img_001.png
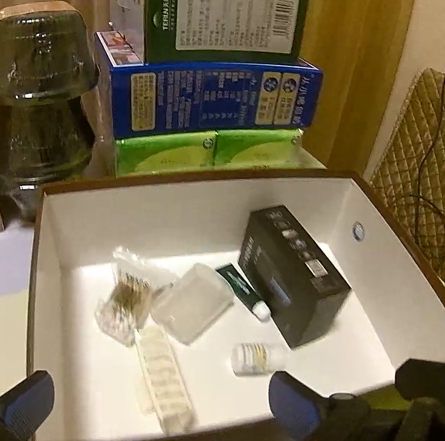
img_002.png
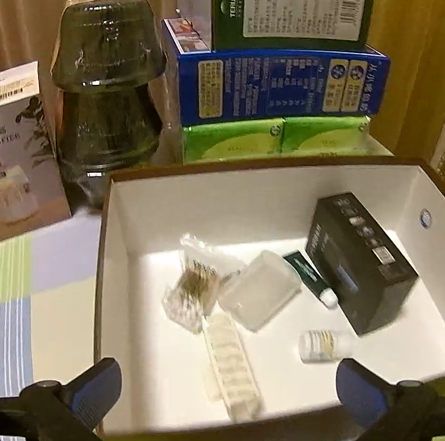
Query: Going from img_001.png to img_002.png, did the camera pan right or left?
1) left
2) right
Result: 1
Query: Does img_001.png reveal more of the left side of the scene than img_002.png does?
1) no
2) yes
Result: 1
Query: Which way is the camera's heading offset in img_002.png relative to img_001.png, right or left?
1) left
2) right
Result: 1
